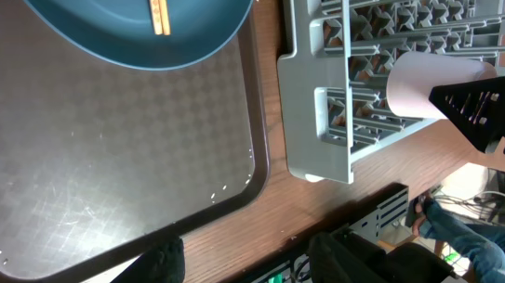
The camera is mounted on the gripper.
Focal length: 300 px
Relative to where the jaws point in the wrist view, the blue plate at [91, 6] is 64 millimeters up.
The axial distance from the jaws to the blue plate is 204 millimeters.
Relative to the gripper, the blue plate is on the left.
